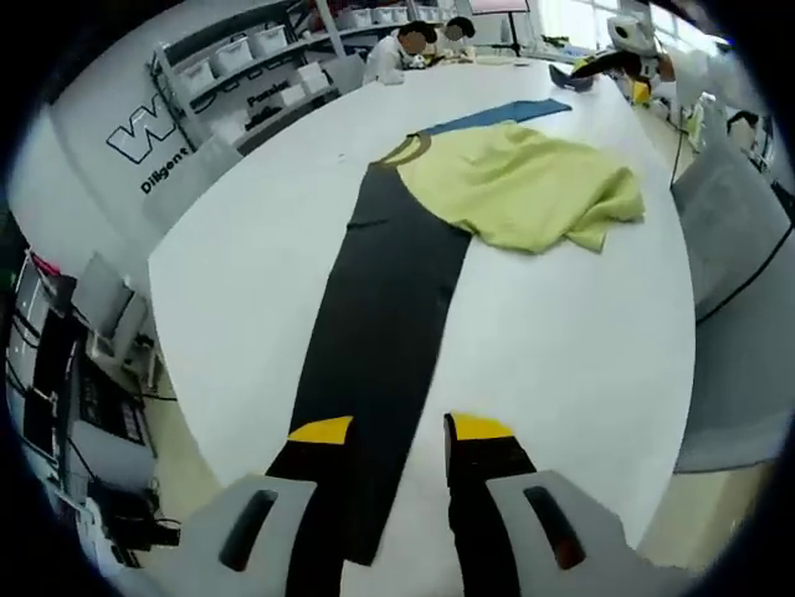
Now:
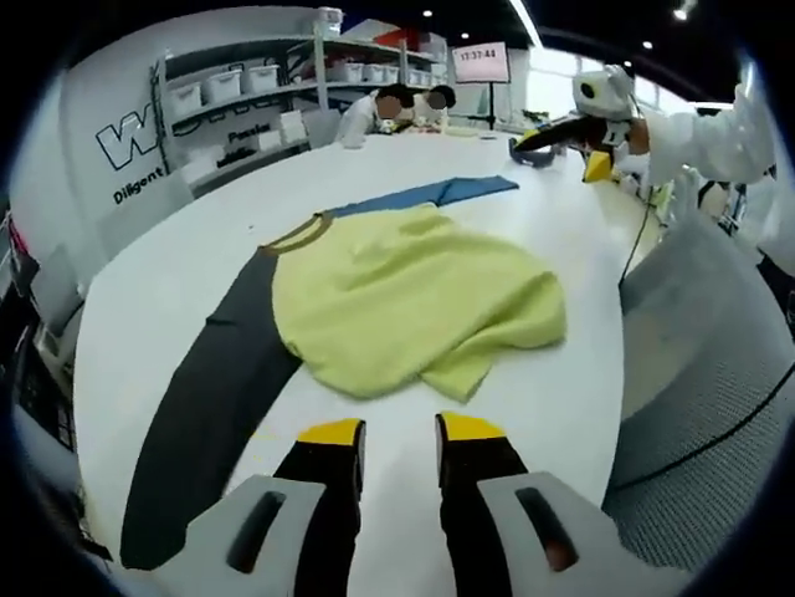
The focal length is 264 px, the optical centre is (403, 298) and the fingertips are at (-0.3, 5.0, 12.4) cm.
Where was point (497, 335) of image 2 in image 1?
[605, 207]
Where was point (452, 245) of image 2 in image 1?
[549, 148]
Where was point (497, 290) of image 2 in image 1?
[597, 177]
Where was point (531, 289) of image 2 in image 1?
[617, 178]
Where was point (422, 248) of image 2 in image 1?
[528, 150]
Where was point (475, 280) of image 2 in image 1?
[579, 170]
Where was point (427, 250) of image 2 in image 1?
[532, 152]
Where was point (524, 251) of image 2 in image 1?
[601, 152]
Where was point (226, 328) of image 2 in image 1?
[375, 227]
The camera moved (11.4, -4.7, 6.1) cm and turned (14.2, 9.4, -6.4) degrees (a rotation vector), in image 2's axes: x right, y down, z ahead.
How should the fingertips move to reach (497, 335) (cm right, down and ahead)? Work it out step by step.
Same point in image 1: (605, 207)
Lens distortion: too large to triangulate
Depth by eye ≈ 20.3 cm
Right of the camera ≈ 7.6 cm
Down from the camera ≈ 3.0 cm
From the fingertips = (right, down, depth) − fingertips = (7.6, 3.0, 20.3) − (-0.3, 5.0, 12.4) = (7.9, -2.0, 7.9) cm
Would closing now pinch that exact spot? no
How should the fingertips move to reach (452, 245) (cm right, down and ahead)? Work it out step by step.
Same point in image 1: (549, 148)
Lens distortion: too large to triangulate
Depth by eye ≈ 27.3 cm
Right of the camera ≈ 5.2 cm
Down from the camera ≈ -5.6 cm
From the fingertips = (right, down, depth) − fingertips = (5.2, -5.6, 27.3) − (-0.3, 5.0, 12.4) = (5.5, -10.6, 14.9) cm
Would closing now pinch that exact spot? no
